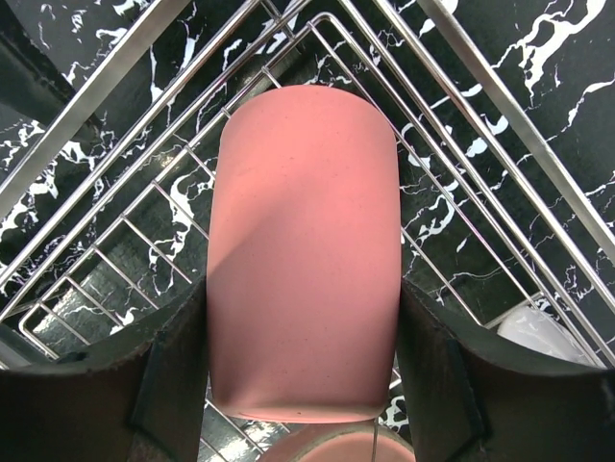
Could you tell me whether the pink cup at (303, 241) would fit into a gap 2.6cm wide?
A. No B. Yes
A
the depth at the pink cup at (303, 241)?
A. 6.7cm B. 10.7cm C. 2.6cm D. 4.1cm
B
